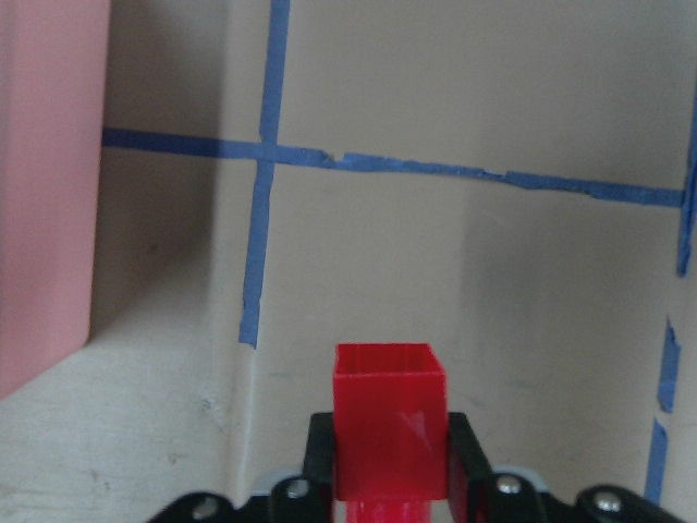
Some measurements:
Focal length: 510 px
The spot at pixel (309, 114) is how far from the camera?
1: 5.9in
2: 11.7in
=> 2
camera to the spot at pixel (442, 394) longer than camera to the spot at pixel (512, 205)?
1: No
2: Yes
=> 1
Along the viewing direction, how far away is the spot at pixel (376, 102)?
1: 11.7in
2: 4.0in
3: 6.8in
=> 1
